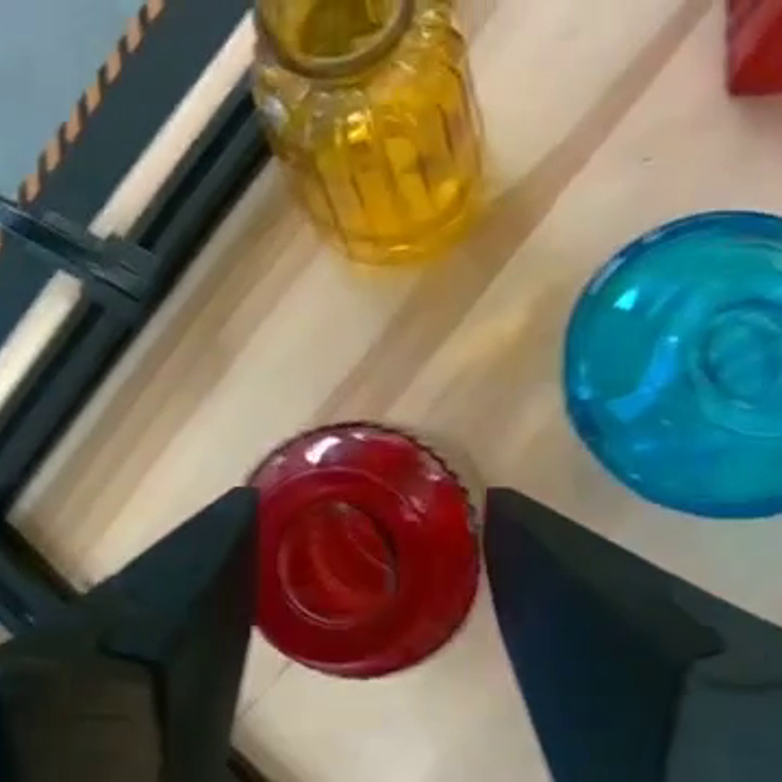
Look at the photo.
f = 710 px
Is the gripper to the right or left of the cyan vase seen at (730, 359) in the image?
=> Left.
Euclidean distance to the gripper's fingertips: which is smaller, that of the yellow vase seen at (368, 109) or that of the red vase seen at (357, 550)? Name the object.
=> The red vase.
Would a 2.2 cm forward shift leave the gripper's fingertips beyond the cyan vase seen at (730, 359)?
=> No.
